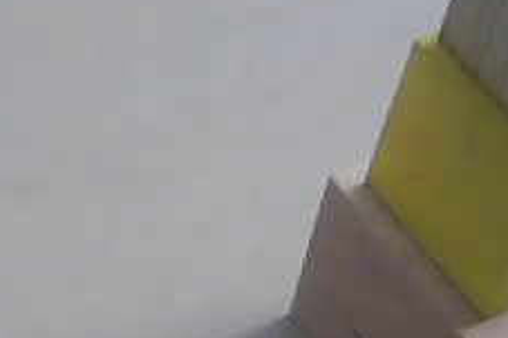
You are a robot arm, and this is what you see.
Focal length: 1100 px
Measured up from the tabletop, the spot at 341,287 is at 4 cm.
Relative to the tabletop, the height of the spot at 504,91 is 15 cm.
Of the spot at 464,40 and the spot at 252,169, the spot at 252,169 is lower.
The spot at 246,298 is 0 cm above the tabletop.
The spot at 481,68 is 15 cm above the tabletop.
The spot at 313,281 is 3 cm above the tabletop.
